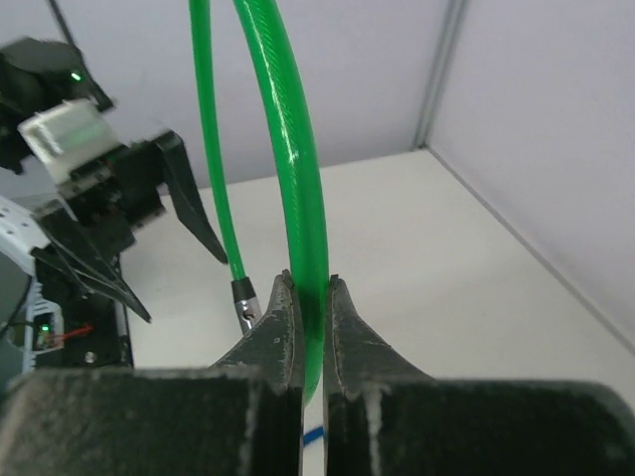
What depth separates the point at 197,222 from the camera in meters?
0.400

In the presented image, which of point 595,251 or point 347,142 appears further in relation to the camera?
point 347,142

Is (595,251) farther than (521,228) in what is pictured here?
No

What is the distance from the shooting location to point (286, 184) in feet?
0.386

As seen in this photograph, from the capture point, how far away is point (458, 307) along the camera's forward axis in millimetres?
703

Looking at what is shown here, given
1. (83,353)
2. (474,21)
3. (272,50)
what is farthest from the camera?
(474,21)

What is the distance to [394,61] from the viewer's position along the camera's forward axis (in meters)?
0.912

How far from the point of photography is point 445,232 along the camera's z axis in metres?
0.830

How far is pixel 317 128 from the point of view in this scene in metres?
0.954

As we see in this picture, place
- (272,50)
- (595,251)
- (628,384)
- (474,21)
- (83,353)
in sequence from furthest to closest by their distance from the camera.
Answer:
(474,21), (595,251), (628,384), (83,353), (272,50)

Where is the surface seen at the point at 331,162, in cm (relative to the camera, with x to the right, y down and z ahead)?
(3.3, -17.9, 103.5)

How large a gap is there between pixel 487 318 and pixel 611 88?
39.2cm

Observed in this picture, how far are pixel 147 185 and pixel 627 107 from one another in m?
0.662

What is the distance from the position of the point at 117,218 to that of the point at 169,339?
0.295 meters

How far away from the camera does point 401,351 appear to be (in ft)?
2.081

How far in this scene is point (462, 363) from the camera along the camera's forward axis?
628mm

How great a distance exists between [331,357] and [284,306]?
32 millimetres

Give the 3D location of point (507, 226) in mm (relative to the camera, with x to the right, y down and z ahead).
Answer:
(381, -22, 866)

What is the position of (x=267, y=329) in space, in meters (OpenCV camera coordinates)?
(-0.011, 0.021, 0.098)

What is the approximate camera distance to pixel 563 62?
696 millimetres

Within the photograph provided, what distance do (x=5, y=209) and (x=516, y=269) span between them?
788 millimetres

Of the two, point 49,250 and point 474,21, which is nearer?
point 49,250

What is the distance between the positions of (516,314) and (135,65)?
29.83 inches
